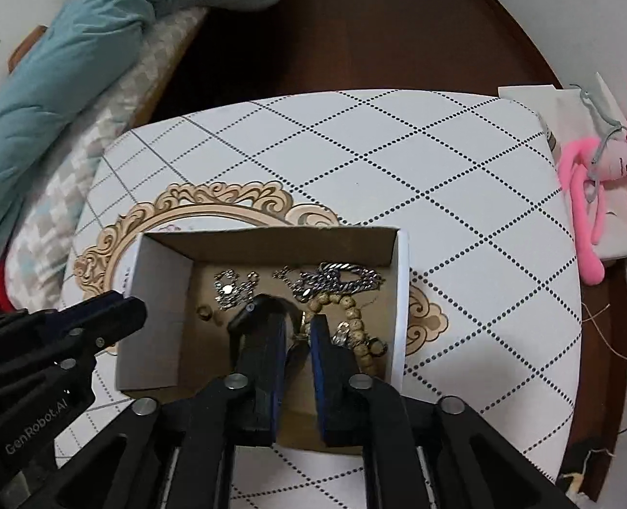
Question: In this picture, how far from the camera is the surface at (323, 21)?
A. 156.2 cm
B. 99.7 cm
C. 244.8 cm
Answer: B. 99.7 cm

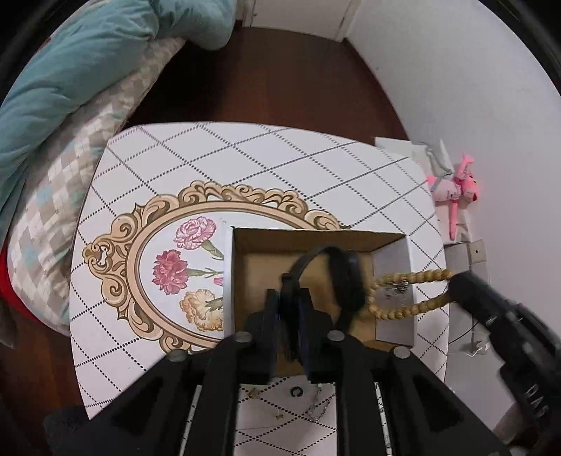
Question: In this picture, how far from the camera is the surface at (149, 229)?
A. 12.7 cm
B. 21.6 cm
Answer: B. 21.6 cm

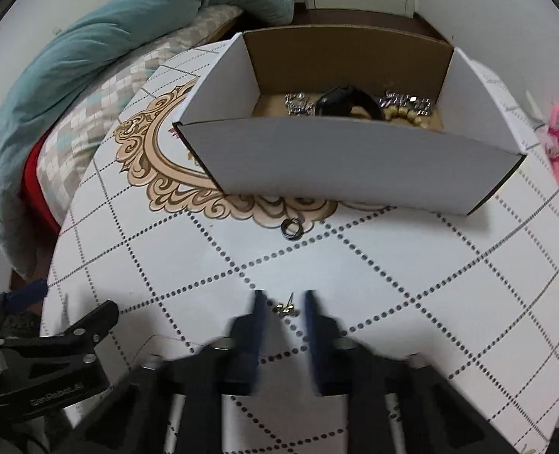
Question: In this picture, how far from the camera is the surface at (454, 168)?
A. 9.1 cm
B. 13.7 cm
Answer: A. 9.1 cm

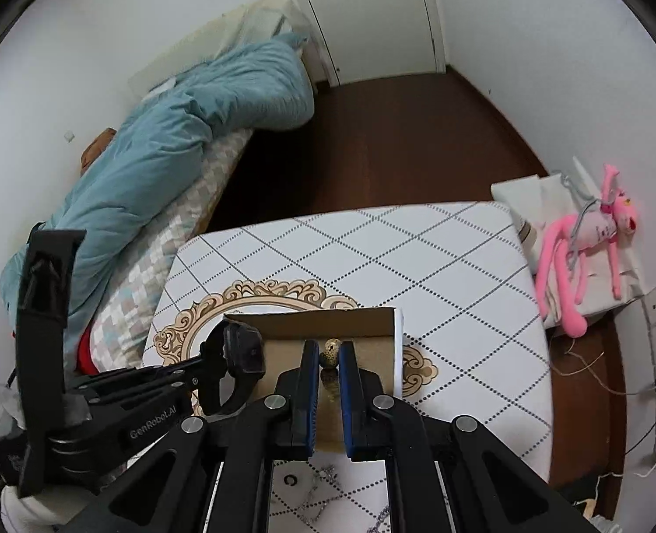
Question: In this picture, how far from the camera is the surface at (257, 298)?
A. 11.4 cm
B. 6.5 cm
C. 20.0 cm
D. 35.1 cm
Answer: D. 35.1 cm

